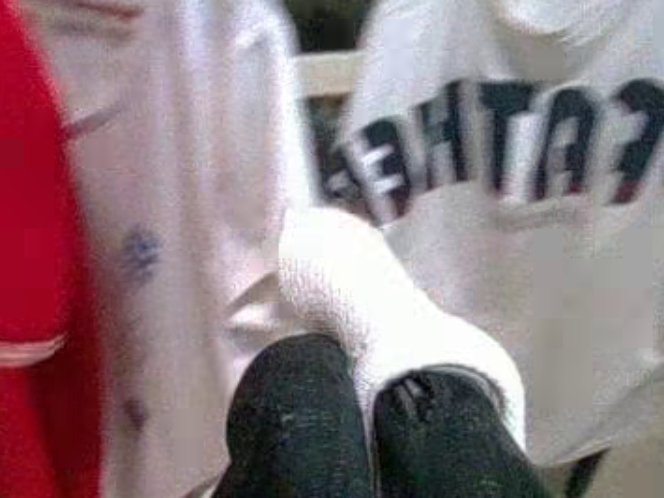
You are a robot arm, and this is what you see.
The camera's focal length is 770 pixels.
What's the distance from my viewpoint to the spot at [358, 115]? No need to be exact. -> 73 cm
Of the spot at [427, 431] and the spot at [444, 150], which lies nearer to the camera? -> the spot at [427, 431]
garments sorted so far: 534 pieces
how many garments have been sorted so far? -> 534 pieces
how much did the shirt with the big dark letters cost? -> i can't tell the price of the shirt from a photo.
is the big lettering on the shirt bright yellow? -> no
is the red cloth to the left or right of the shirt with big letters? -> left
Can you estimate how far the spot at [444, 150] is from the white cloth located at [391, 309]? No need to be exact. -> 67 cm
Give me the depth of the white cloth located at [391, 309]. No need to be exact. -> 9 cm
